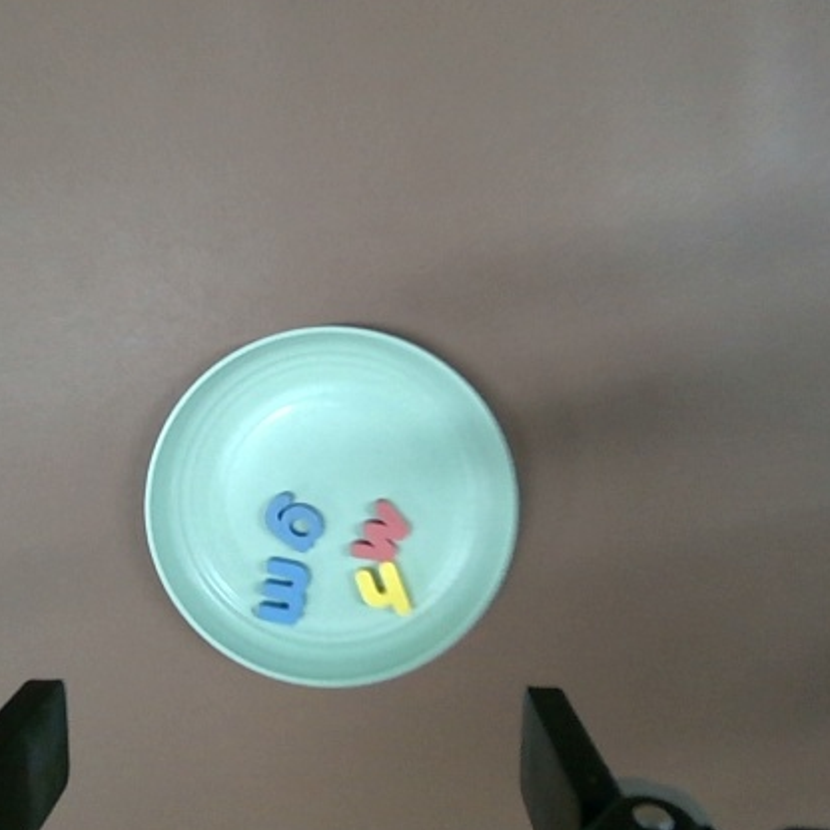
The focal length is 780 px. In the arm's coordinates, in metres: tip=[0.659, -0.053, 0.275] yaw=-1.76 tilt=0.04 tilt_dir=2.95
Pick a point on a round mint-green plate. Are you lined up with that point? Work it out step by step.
Round mint-green plate: pixel (346, 419)
Spot straight below the gripper: (327, 482)
Gap right in the picture ≈ 0.011 m
Gap up in the picture ≈ 0.036 m
Picture right, in the arm's axes = (cos(yaw), sin(yaw)) = (cos(-1.76), sin(-1.76)) = (-0.188, -0.982)
Picture up, in the arm's axes = (-sin(yaw), cos(yaw)) = (0.982, -0.188)
Move = gap right × picture right + gap up × picture up = 0.011 × (-0.188, -0.982) + 0.036 × (0.982, -0.188) = (0.033, -0.018) m
New position = tip + move = (0.659, -0.053) + (0.033, -0.018) = (0.692, -0.071) m
Length of the move = √(0.033² + (-0.018)²) = 0.038 m
Lined up (within 0.02 m)? 0.038 ≥ 0.02, so no
